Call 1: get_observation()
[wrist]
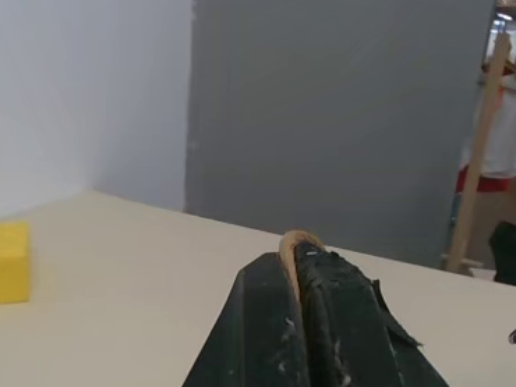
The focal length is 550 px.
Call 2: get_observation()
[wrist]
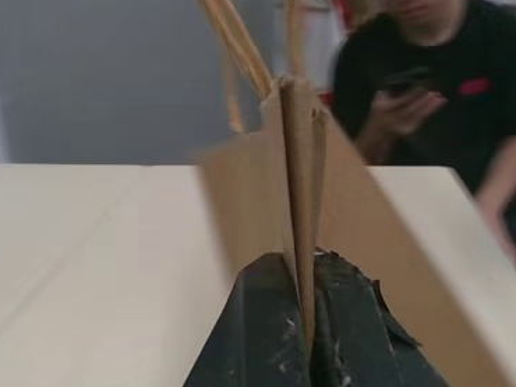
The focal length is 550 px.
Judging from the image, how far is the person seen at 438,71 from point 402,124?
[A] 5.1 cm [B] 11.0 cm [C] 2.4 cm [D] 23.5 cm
[B] 11.0 cm
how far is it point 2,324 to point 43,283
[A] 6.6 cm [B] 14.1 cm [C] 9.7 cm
[A] 6.6 cm
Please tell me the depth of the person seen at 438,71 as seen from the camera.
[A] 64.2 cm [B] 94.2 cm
[B] 94.2 cm
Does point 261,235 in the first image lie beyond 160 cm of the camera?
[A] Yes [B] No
[B] No
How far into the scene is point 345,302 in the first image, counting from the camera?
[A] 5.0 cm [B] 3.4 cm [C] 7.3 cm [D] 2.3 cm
[C] 7.3 cm
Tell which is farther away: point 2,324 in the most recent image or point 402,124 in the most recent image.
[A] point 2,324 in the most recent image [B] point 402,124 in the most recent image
[B] point 402,124 in the most recent image
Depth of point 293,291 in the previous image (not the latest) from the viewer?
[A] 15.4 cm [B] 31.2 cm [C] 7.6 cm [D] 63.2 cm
[C] 7.6 cm
